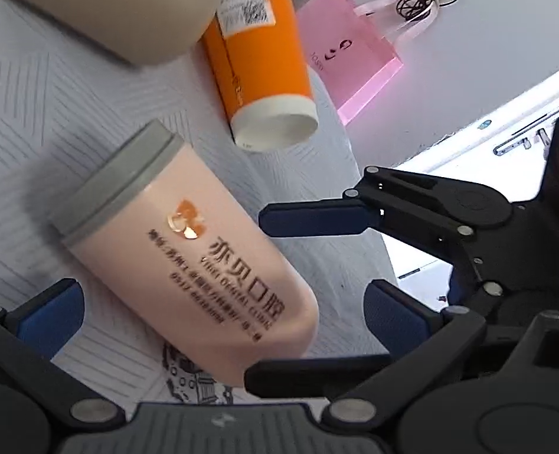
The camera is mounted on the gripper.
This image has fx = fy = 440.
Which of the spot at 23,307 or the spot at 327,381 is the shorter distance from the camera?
the spot at 23,307

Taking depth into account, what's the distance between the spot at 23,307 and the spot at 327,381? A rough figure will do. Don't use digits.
ten centimetres

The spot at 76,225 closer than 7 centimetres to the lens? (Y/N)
N

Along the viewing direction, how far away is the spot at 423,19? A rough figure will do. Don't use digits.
eighty-nine centimetres

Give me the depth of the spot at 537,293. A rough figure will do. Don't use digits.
sixteen centimetres

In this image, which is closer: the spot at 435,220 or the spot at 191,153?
the spot at 191,153

